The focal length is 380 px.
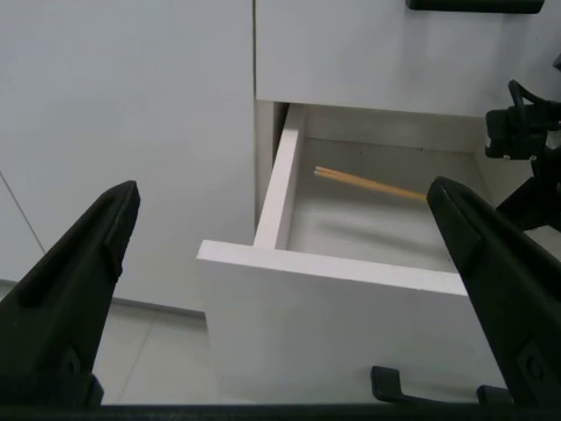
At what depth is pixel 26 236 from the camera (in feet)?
1.952

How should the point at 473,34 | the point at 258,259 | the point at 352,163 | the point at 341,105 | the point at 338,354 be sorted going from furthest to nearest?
the point at 352,163
the point at 341,105
the point at 473,34
the point at 338,354
the point at 258,259

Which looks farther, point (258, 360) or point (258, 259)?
point (258, 360)

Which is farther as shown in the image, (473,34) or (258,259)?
(473,34)

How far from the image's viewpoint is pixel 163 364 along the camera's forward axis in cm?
66.0

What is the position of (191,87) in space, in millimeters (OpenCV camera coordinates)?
(-96, -131, 404)

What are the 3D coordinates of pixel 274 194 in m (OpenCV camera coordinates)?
(-0.007, -0.014, 0.352)

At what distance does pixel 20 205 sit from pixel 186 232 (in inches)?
10.17

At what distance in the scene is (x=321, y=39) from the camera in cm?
36.1

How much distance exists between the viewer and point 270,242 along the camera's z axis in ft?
1.024

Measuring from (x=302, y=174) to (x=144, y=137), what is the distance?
0.232m

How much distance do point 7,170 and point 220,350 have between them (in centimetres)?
41.9

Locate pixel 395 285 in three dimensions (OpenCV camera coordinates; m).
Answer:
(0.071, 0.047, 0.241)

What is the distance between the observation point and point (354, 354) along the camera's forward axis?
0.971 ft

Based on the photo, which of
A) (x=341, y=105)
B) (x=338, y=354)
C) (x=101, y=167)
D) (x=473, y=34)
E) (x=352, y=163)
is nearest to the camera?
(x=338, y=354)

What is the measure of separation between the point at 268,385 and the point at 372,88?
0.986 feet

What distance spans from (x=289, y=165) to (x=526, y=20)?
0.234 meters

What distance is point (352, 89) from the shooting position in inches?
15.26

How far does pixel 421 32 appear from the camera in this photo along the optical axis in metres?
0.349

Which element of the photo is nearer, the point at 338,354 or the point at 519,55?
the point at 338,354

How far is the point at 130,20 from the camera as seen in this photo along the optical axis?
368 mm

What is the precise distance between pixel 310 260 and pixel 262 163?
0.744ft

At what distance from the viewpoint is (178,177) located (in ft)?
1.574
